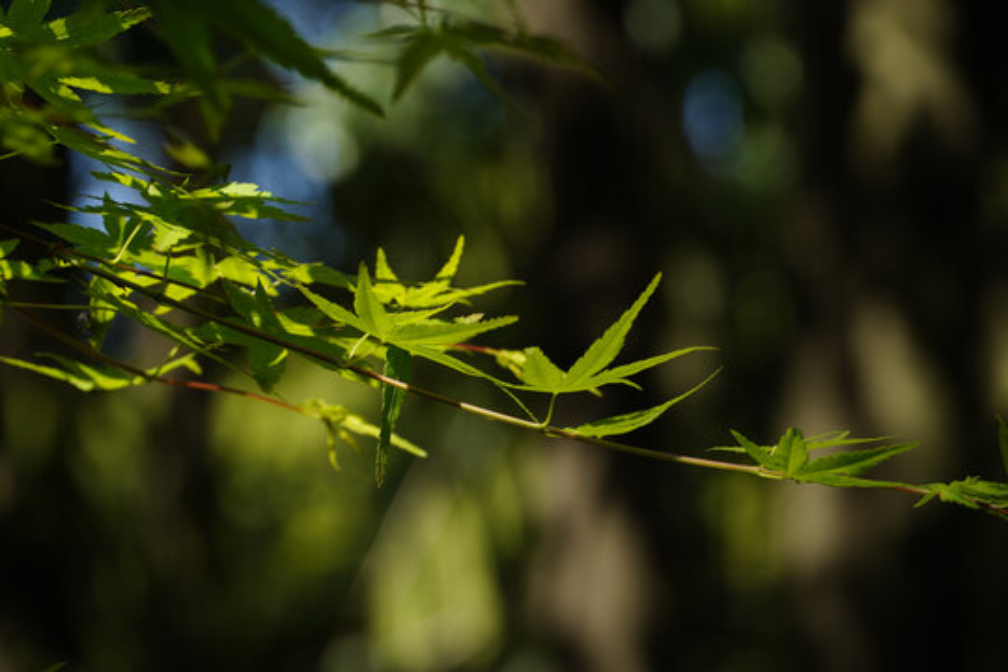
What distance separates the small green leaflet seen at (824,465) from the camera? ~36.2cm
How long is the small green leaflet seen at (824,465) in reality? ~5.4cm
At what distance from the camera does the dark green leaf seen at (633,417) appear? ~37.9cm
